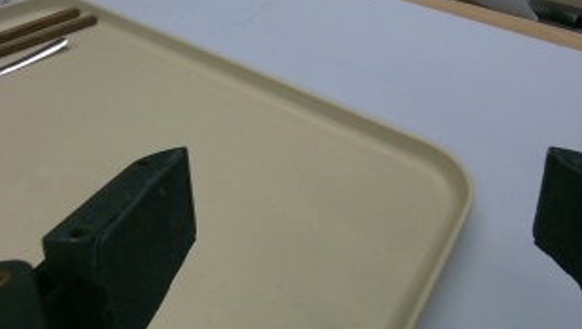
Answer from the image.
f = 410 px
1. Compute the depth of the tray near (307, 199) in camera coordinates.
204 mm
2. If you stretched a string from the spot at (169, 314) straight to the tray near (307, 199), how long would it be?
78 mm
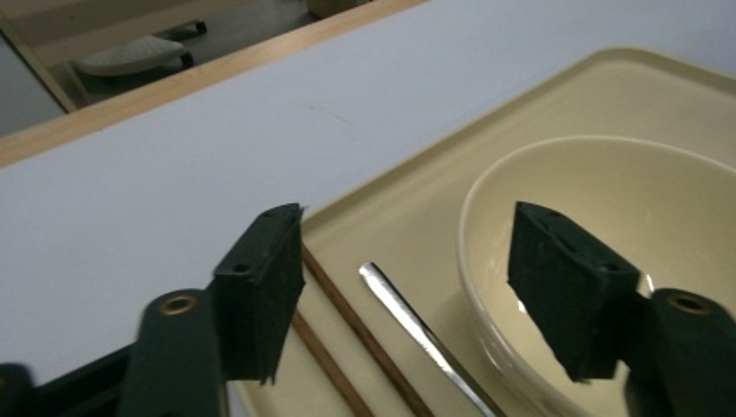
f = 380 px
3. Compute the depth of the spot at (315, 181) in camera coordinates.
252 mm
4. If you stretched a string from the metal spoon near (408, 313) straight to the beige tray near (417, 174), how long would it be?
95 mm
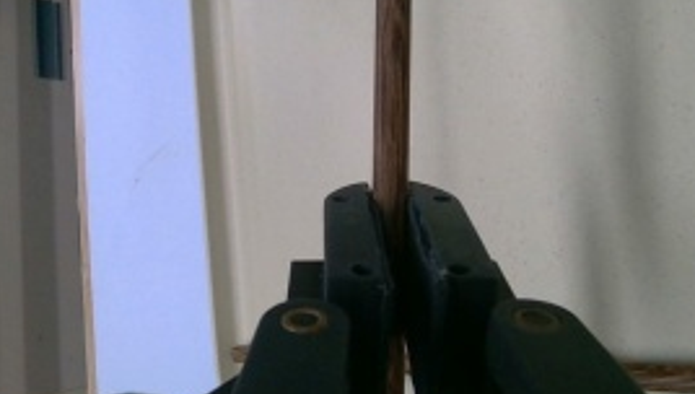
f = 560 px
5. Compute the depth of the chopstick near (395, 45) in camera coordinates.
89 mm
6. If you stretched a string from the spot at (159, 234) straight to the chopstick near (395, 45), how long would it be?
266 mm
